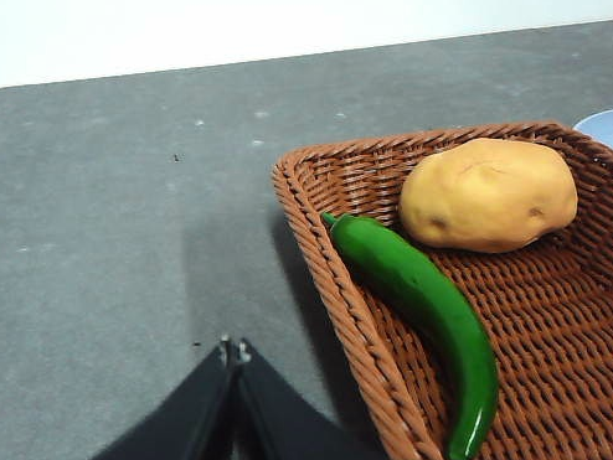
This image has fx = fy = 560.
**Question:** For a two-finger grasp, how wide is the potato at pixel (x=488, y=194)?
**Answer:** 0.063 m.

